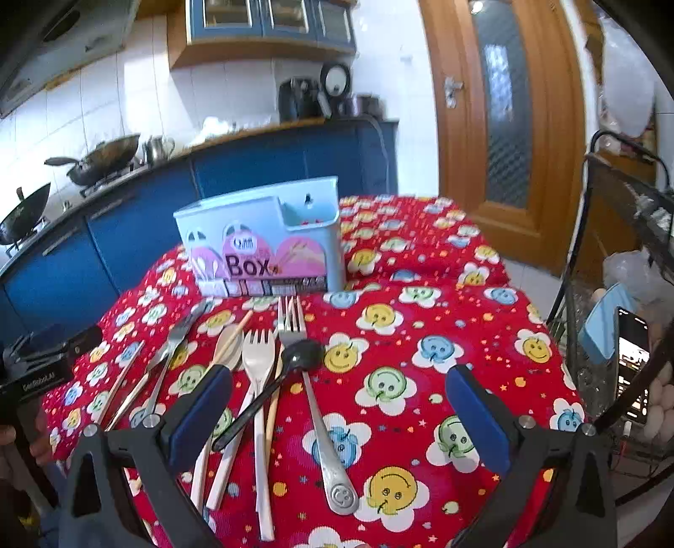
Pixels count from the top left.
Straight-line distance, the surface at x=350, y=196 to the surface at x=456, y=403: 129.8 centimetres.
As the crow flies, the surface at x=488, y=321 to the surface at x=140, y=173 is 85.4 centimetres.
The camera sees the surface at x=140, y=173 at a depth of 52.2 centimetres.
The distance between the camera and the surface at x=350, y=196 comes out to 127.0 centimetres.
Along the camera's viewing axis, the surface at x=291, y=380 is 18.1 centimetres out.
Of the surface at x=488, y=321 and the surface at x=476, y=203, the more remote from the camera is the surface at x=476, y=203.
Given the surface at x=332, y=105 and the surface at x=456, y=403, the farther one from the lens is the surface at x=332, y=105.
